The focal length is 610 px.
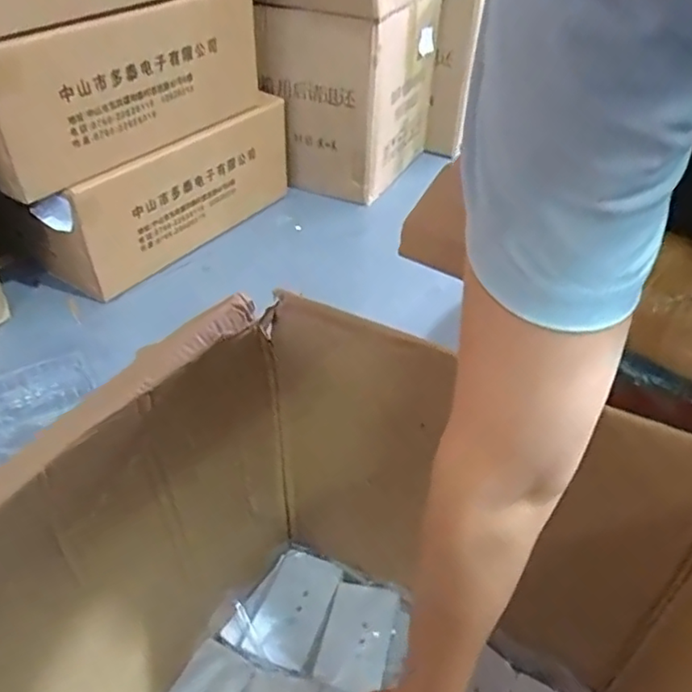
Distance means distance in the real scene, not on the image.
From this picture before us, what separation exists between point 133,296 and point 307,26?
65.7cm

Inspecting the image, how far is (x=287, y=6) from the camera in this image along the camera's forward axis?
1234 millimetres

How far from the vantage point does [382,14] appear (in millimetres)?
1243

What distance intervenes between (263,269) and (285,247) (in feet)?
0.256

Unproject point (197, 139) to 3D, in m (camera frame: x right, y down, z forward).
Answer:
(-0.300, -0.414, 1.216)

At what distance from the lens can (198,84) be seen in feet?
3.812

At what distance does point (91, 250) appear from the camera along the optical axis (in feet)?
3.674

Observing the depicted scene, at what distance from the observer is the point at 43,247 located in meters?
1.113

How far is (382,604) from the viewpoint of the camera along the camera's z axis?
0.700 m

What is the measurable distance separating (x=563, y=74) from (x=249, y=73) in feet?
3.953

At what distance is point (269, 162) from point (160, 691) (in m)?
1.123

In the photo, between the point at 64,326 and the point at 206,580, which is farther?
the point at 64,326

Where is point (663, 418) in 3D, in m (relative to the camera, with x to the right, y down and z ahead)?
(0.212, 0.049, 0.419)

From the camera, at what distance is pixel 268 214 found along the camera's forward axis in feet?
4.761

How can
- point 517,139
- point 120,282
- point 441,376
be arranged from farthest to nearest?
point 120,282
point 441,376
point 517,139

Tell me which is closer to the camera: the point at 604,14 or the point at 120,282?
the point at 604,14

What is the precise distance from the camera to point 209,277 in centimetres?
132.9

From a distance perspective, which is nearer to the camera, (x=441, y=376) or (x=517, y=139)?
(x=517, y=139)

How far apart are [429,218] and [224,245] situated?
0.889 m

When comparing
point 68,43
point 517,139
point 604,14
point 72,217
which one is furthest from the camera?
point 72,217

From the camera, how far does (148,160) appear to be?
3.762 ft

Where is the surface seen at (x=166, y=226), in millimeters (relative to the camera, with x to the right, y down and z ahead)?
(-369, -245, 1230)

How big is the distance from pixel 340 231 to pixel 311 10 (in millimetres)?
465
